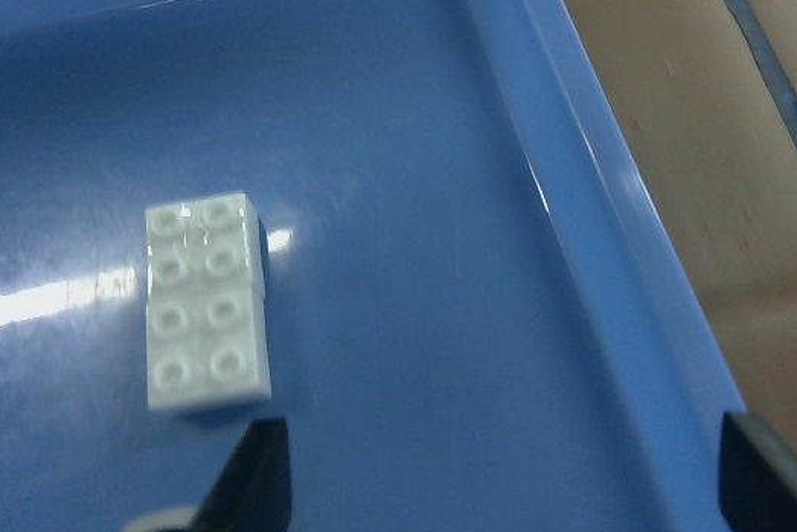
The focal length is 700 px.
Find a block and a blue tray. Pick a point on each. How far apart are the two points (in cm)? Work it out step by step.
Block: pixel (206, 282), depth: about 21.7 cm
Blue tray: pixel (339, 43), depth: about 27.9 cm
Gap in the image plane: about 9.0 cm
Depth gap = 27.9 - 21.7 = 6.2 cm
Straight-line distance = sqrt(gap in the image plane^2 + depth gap^2) = sqrt(9.0^2 + 6.2^2) = 10.9 cm
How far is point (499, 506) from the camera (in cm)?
21.2
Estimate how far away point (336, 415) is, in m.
0.221
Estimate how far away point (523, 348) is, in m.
0.231
